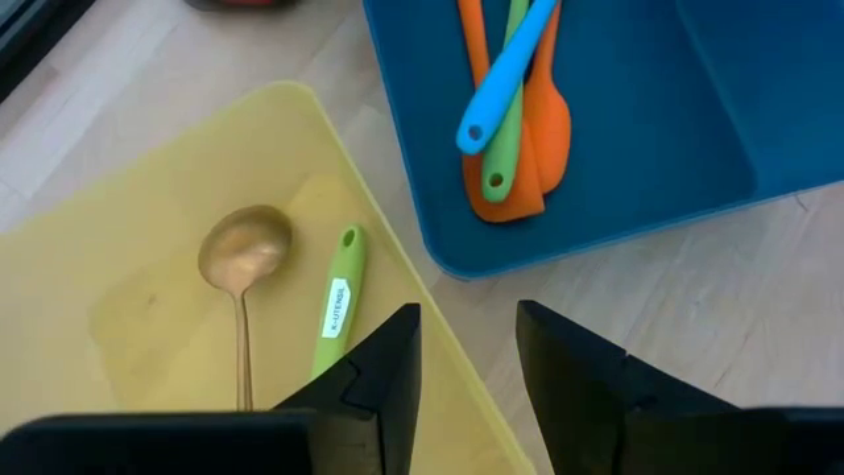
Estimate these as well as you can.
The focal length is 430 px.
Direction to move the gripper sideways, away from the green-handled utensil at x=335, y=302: right.
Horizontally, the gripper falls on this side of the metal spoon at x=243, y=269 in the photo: right
